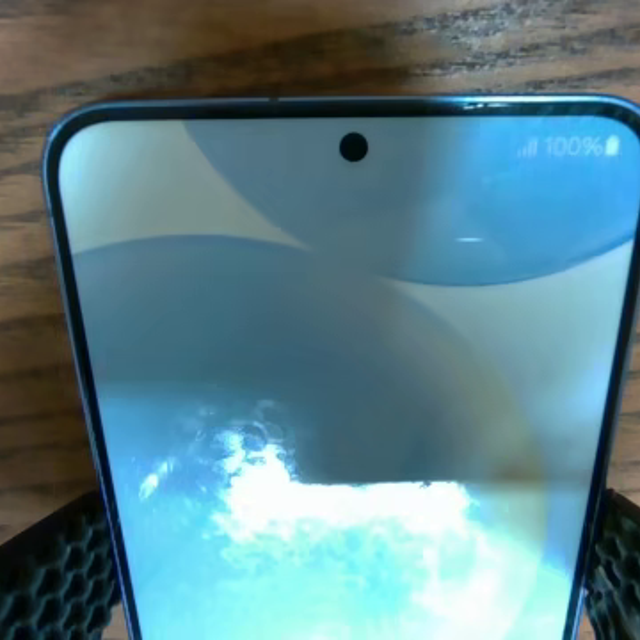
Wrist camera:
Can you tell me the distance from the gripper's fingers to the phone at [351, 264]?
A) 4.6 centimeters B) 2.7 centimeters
A)
